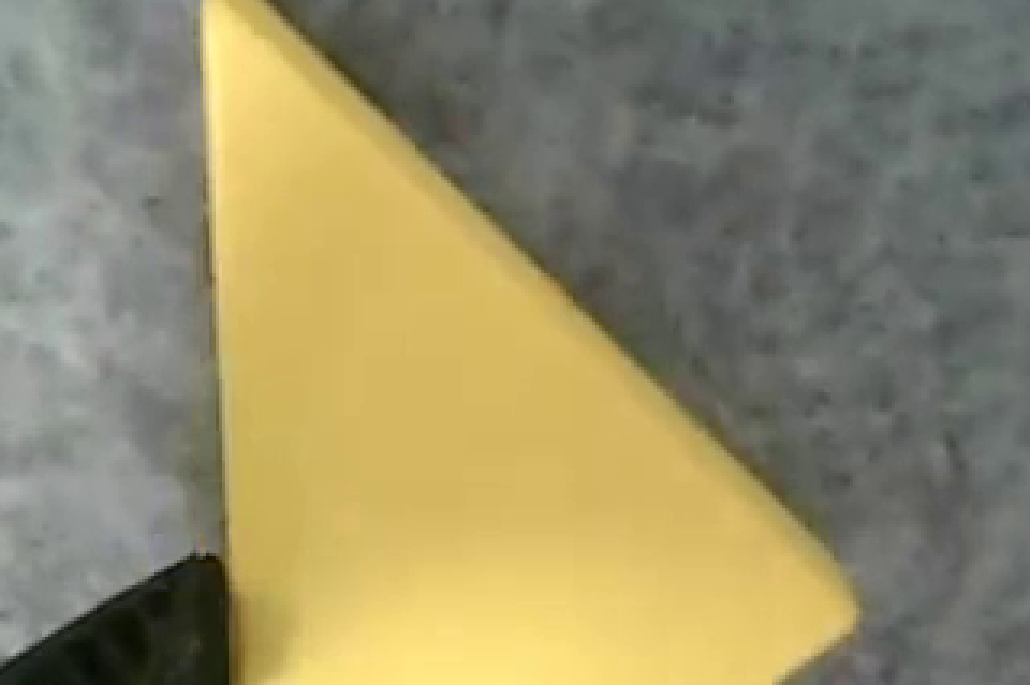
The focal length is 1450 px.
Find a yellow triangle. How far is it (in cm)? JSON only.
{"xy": [513, 580], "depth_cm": 11.2}
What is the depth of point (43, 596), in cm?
12.6
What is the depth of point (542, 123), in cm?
10.6
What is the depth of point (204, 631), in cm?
11.3
